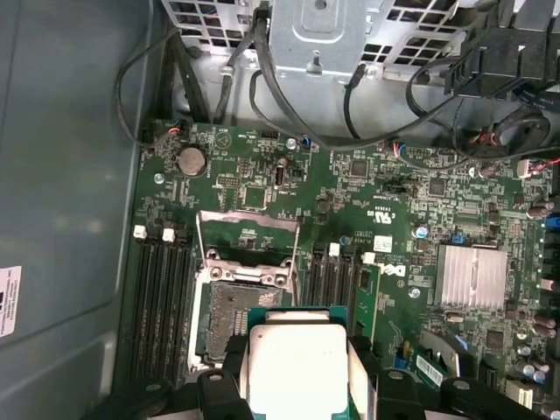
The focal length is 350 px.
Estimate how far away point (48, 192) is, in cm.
16.7
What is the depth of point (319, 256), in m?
0.24
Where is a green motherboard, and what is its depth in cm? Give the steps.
Location: (386, 225)
Opposite edges: (128, 253), (540, 266)
Apparent size = sqrt((540 - 128)**2 + (266 - 253)**2) = 412 px
Actual size ~ 30.1 cm
Depth = focal length * actual size / apparent size = 350 * 30.1 / 412 = 25.6 cm
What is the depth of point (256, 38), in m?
0.19
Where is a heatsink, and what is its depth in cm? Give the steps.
Location: (471, 277)
Opposite edges: (437, 275), (505, 281)
Apparent size = sqrt((505 - 437)**2 + (281 - 275)**2) = 68 px
Actual size ~ 4.6 cm
Depth = focal length * actual size / apparent size = 350 * 4.6 / 68 = 23.7 cm
